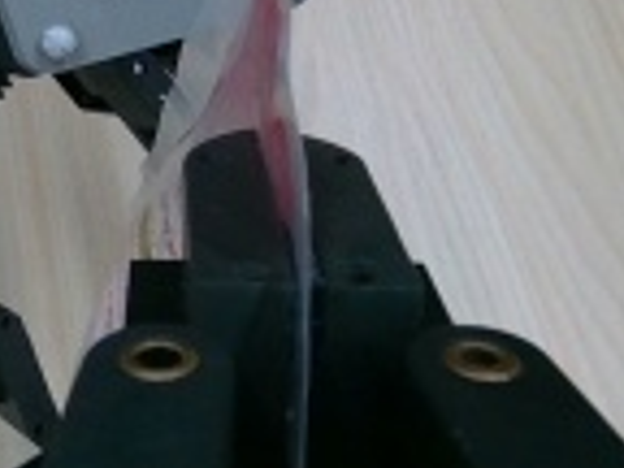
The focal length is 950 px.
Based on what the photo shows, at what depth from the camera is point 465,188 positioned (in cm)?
40.8

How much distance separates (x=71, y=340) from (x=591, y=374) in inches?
8.09

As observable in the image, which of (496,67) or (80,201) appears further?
(496,67)

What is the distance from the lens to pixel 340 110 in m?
0.403

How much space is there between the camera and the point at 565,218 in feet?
1.364

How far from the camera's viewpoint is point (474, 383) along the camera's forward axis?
72 mm

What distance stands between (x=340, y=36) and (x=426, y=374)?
354 millimetres

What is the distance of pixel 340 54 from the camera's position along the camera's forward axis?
16.20 inches

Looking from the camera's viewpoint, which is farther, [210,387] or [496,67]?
[496,67]

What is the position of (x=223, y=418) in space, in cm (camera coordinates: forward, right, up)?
(6.5, -0.6, -1.2)

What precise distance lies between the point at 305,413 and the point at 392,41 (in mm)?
355

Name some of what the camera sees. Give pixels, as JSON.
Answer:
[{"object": "thin film", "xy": [257, 2]}]

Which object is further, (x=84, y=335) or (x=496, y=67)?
(x=496, y=67)

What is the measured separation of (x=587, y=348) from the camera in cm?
40.1

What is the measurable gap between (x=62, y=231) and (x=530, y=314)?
0.624 ft

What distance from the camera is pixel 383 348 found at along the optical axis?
81mm

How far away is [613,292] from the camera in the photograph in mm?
411

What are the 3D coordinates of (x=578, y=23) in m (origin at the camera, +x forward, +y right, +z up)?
(0.448, 0.121, 0.098)
